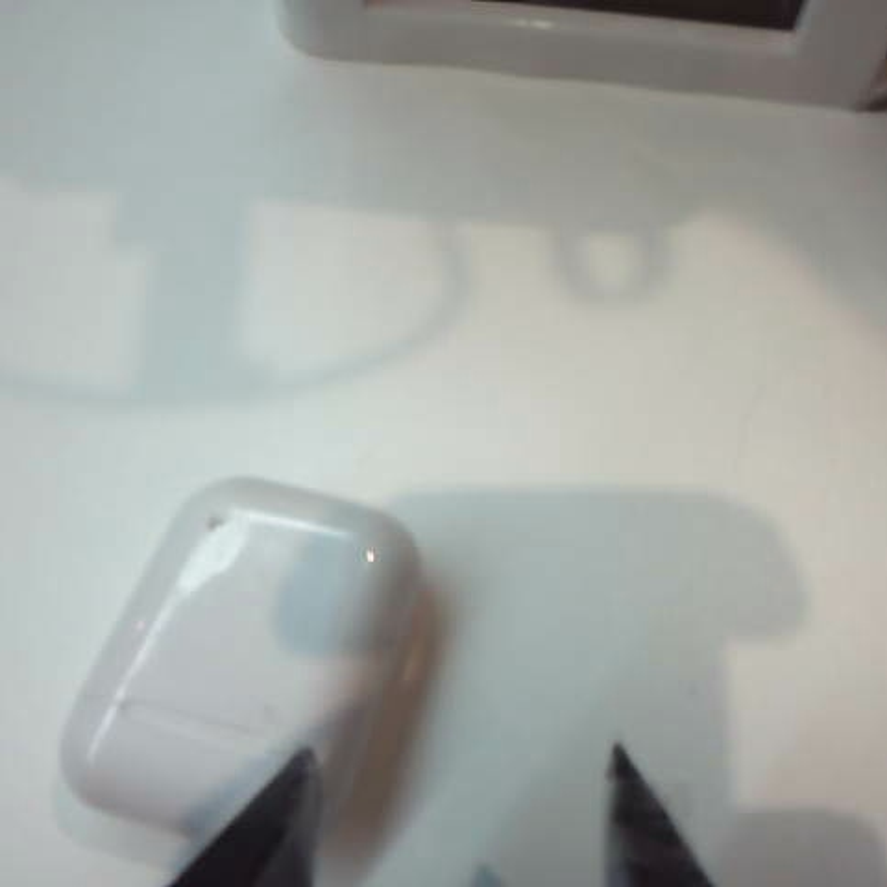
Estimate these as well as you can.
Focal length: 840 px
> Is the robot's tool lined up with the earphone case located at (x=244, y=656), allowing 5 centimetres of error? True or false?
True.
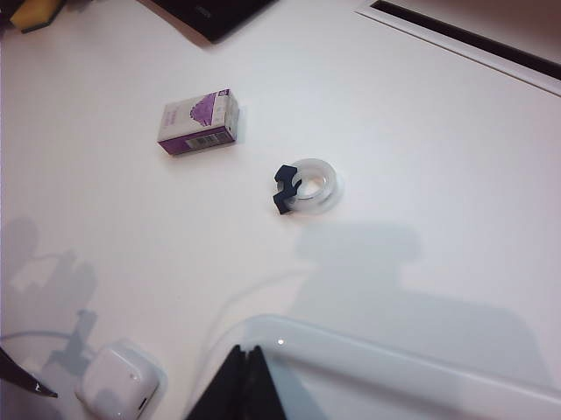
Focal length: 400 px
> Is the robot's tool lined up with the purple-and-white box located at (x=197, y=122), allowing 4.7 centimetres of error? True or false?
False.
